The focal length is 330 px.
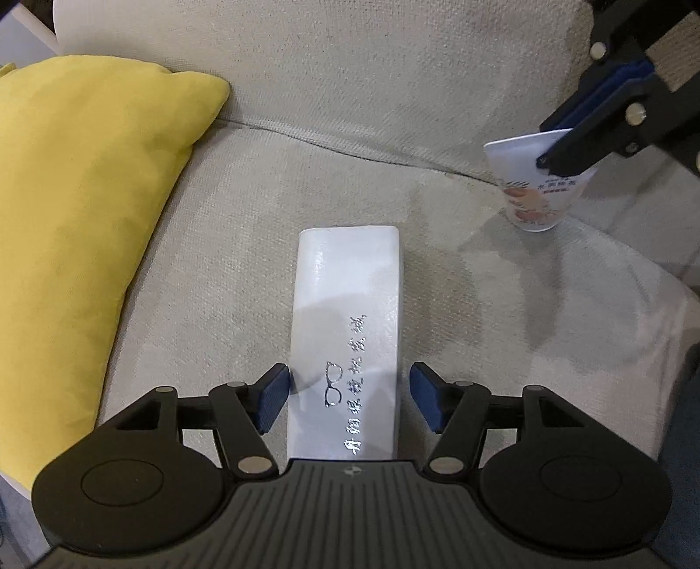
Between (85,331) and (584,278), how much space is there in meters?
0.347

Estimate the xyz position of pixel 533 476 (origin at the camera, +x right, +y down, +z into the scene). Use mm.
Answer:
(38, 36, 54)

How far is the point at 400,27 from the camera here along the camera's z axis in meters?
0.110

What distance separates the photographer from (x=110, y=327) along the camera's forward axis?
0.676 feet

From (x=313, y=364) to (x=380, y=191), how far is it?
112 millimetres

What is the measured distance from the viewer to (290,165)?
207mm

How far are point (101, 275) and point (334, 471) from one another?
0.225 meters

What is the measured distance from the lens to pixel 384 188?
189mm

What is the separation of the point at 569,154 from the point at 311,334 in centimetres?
12.8

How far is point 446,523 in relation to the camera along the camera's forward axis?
4.6 centimetres

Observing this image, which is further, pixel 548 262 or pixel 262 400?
pixel 548 262

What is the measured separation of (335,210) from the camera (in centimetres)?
19.2

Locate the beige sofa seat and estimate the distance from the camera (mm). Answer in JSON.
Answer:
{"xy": [210, 262], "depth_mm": 205}

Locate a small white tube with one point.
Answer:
[531, 192]

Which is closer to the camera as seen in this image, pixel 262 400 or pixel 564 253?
pixel 262 400

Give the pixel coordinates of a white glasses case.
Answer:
[345,332]

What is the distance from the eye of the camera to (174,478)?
2.06 inches

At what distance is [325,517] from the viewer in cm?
4.9

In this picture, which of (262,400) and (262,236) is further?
(262,236)

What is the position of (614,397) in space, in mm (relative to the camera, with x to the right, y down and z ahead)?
(157, 55, 143)

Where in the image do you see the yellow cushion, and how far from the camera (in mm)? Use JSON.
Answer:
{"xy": [83, 228], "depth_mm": 165}
